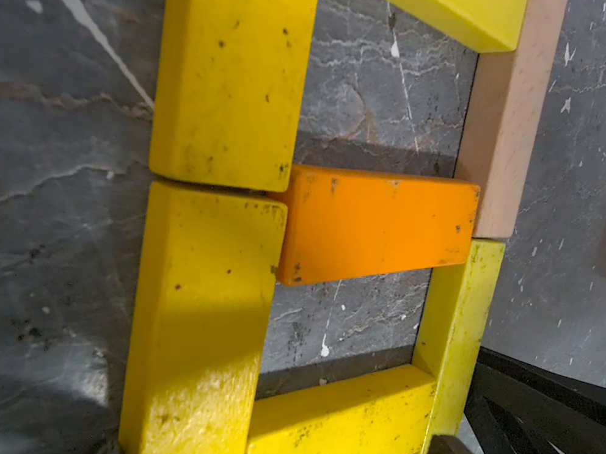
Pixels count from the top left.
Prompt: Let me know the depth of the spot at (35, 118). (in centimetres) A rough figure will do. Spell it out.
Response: Seven centimetres

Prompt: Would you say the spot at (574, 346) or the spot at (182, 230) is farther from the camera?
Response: The spot at (574, 346)

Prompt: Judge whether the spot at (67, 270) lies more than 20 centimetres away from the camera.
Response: No

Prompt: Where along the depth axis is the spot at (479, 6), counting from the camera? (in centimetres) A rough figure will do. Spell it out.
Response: Thirteen centimetres

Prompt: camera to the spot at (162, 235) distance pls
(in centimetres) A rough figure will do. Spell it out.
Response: Eight centimetres

